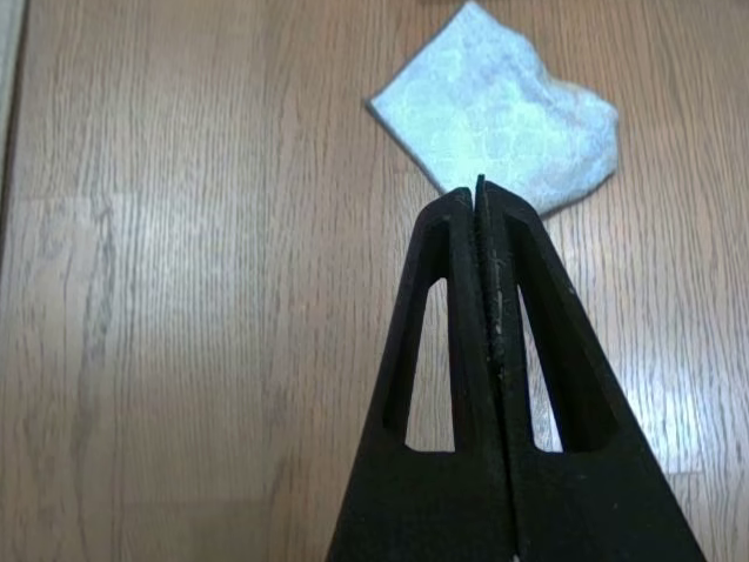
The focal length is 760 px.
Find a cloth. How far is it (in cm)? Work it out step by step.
Location: (476, 112)
Endpoints: (423, 48), (578, 199)
Apparent size = √((578 − 423)² + (199 − 48)²) = 216 px
True size ≈ 21.7 cm
Depth = focal length × true size / apparent size = 760 × 21.7 / 216 = 76.4 cm
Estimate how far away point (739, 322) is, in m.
0.669
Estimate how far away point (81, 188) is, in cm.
76.3
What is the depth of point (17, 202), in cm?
76.5
